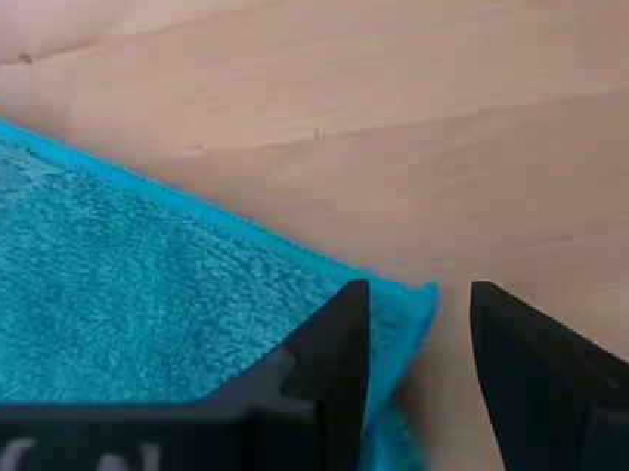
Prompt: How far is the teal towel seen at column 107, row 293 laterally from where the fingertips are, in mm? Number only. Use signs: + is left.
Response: +94

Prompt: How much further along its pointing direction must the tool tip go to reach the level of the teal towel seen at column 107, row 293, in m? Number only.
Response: 0.031

